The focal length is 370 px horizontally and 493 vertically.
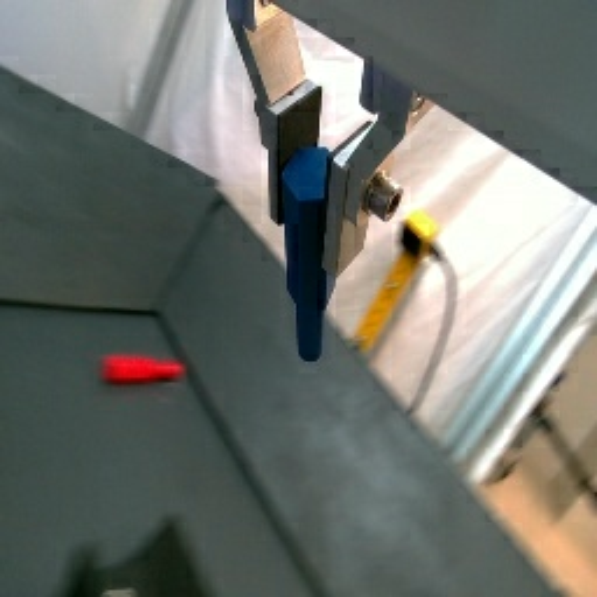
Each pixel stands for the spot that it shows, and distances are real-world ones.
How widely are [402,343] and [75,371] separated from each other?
463 mm

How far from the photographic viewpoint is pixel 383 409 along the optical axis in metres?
0.498

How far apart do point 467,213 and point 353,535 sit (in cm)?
39.0

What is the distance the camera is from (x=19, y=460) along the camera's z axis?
0.314m

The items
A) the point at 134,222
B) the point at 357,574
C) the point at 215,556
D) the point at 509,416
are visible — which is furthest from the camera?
the point at 134,222

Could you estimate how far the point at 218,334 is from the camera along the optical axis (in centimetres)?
56.2

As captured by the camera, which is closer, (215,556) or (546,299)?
(215,556)

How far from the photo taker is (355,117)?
0.659 m

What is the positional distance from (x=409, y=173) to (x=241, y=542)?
486mm

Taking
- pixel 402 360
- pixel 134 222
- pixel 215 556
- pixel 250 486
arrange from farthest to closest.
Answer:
1. pixel 402 360
2. pixel 134 222
3. pixel 250 486
4. pixel 215 556

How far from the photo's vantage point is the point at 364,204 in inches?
4.20

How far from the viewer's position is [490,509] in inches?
17.22

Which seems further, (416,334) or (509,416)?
(416,334)

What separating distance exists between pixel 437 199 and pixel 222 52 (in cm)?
53.1

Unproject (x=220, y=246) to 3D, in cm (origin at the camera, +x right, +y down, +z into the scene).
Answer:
(-12.5, -7.3, 64.4)

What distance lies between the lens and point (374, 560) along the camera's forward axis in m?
0.415

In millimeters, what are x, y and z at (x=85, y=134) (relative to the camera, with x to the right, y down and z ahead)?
(-282, -171, 494)

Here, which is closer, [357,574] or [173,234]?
[357,574]

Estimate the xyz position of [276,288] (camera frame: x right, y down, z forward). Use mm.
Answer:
(-24, -16, 595)

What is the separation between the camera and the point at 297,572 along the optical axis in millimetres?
411

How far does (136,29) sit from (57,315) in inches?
28.89

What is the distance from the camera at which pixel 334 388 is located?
51.4 centimetres

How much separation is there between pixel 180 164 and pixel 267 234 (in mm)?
180
